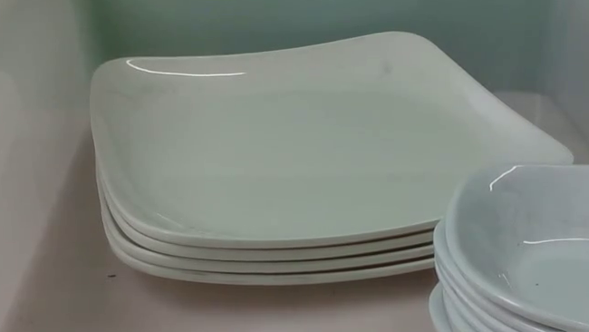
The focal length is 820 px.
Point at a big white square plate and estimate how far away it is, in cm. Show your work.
Position in the image: (307, 145)
Edges: (100, 164), (529, 122)
Apparent size = √((529 − 100)² + (164 − 122)²) = 431 px
Physical size ≈ 23.4 cm
Distance = focal length × physical size / apparent size = 820 × 23.4 / 431 = 44.5 cm
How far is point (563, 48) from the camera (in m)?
0.58
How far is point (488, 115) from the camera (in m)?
0.48
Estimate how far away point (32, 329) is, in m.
0.38
